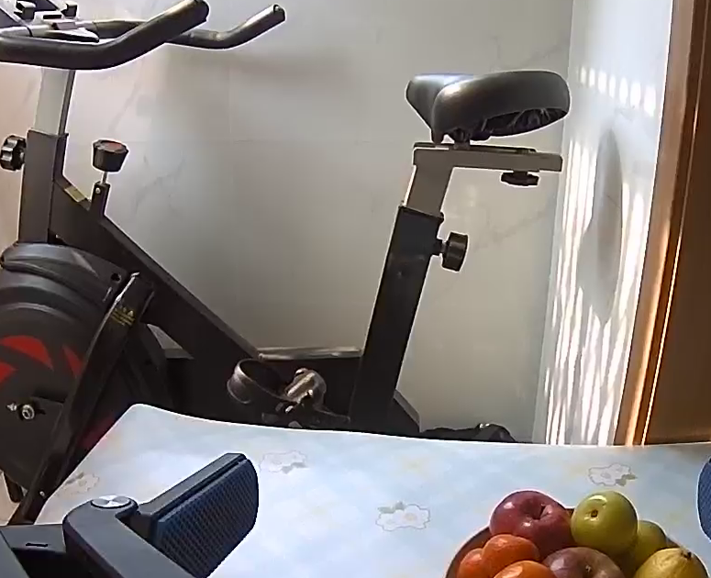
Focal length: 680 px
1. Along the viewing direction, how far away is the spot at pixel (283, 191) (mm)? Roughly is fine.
1234 mm.
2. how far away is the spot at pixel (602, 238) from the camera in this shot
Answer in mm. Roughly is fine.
867 mm.
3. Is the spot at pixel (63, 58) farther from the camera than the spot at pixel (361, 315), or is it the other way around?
The spot at pixel (361, 315).
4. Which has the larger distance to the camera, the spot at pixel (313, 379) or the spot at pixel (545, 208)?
The spot at pixel (545, 208).
